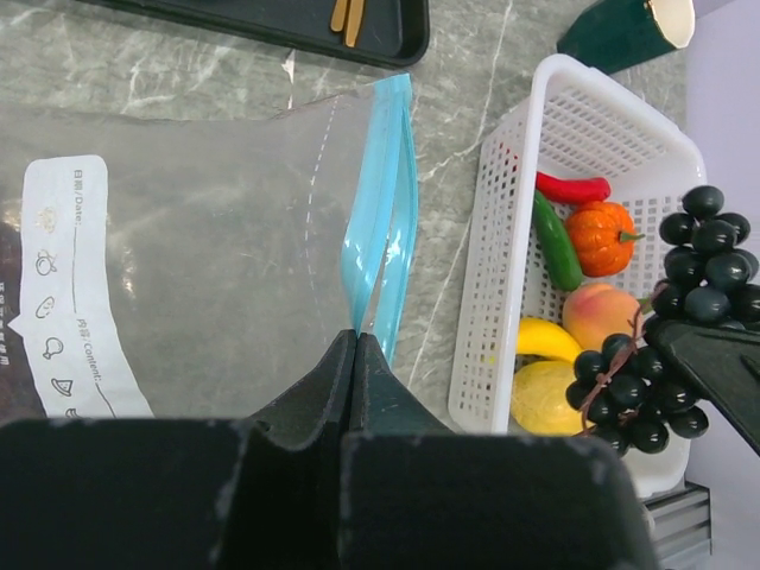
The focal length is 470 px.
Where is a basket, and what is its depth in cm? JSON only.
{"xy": [582, 127], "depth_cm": 43.7}
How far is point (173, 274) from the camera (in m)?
0.318
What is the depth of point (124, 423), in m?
0.034
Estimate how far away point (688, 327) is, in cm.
22.2
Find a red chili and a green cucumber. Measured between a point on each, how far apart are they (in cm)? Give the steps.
Red chili: pixel (574, 192), depth ≈ 48.5 cm
Green cucumber: pixel (561, 258), depth ≈ 47.5 cm
Offset in the image plane ≈ 7.1 cm
Depth offset = 48.5 - 47.5 = 1.0 cm
Distance = √(offset in the image plane² + depth offset²) = √(7.1² + 1.0²) = 7.2 cm
